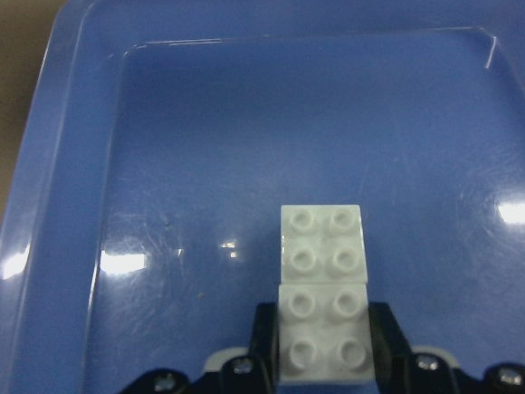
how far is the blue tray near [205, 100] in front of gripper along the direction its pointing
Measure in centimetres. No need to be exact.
Close to 8 cm.

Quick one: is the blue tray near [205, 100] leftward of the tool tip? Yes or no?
Yes

